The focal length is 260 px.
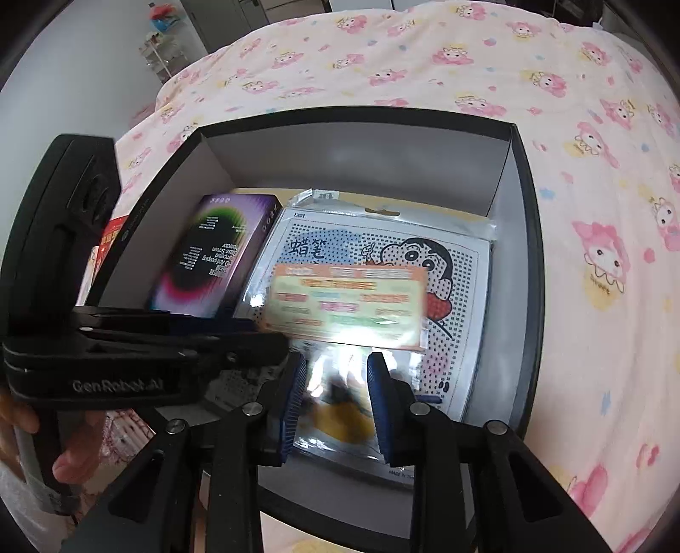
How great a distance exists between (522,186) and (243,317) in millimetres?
198

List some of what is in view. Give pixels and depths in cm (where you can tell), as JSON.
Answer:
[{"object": "purple screen-protector box", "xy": [213, 255], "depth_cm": 20.5}, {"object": "orange sticker pack", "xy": [347, 304], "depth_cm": 16.3}, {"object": "bagged cartoon bead sheet", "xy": [425, 255], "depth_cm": 16.3}, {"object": "pink cartoon bedsheet", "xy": [468, 60]}, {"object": "black open box", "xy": [527, 264], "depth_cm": 9.8}]

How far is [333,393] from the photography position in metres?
0.144

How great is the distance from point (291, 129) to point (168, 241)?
16.1cm

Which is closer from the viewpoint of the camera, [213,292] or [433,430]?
[433,430]

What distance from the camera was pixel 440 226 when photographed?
0.177 metres

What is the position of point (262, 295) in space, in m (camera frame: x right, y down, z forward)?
(-0.052, 0.003, 0.183)

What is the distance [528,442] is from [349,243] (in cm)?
18.6

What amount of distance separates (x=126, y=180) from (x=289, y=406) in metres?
0.666

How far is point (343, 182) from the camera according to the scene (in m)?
0.229

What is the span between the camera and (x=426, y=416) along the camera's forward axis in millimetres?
74

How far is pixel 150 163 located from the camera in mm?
394

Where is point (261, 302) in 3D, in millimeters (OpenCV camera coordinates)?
(-52, 8, 181)

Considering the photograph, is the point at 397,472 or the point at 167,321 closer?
the point at 397,472

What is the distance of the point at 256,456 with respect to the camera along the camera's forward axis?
0.065m

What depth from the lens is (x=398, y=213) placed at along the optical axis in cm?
19.2

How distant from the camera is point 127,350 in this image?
0.070 m

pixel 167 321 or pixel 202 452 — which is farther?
pixel 167 321
